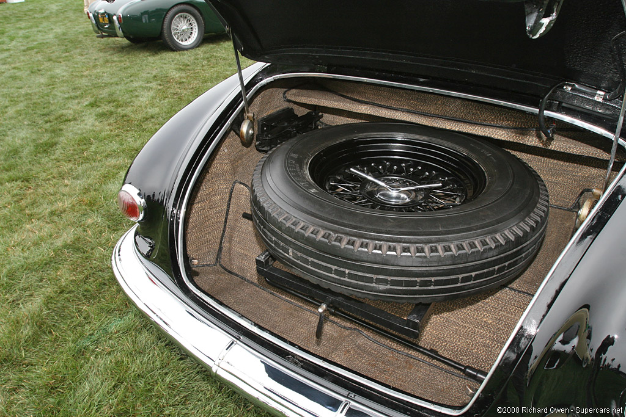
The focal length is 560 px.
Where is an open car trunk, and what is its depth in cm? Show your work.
Position in the image: (447, 319)
Endpoints: (187, 253), (573, 222)
Apparent size = sqrt((573 - 187)**2 + (253 - 222)**2) = 387 px
Physical size ~ 104.8 cm
Distance from the camera = focal length * physical size / apparent size = 560 * 104.8 / 387 = 151.6 cm
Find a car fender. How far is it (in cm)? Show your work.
Position in the image: (176, 159)
Endpoints: (135, 243), (257, 63)
Apparent size = sqrt((257 - 135)**2 + (243 - 63)**2) = 217 px
Physical size ~ 57.9 cm
Distance from the camera = focal length * physical size / apparent size = 560 * 57.9 / 217 = 149.4 cm
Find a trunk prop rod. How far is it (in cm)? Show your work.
Position in the image: (249, 115)
Endpoints: (228, 26), (250, 145)
Apparent size = sqrt((250 - 228)**2 + (145 - 26)**2) = 121 px
Physical size ~ 35.4 cm
Distance from the camera = focal length * physical size / apparent size = 560 * 35.4 / 121 = 163.8 cm
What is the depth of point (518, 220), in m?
1.199
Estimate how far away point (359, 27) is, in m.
1.431
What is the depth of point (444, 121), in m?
1.532
